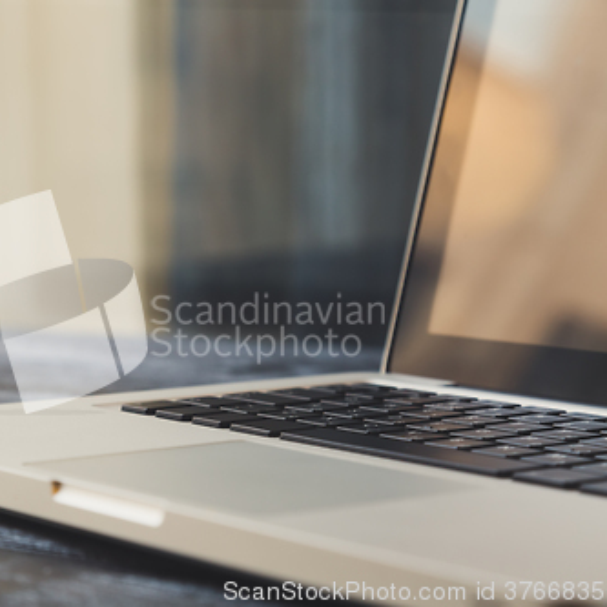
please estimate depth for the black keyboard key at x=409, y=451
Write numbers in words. Sixteen inches
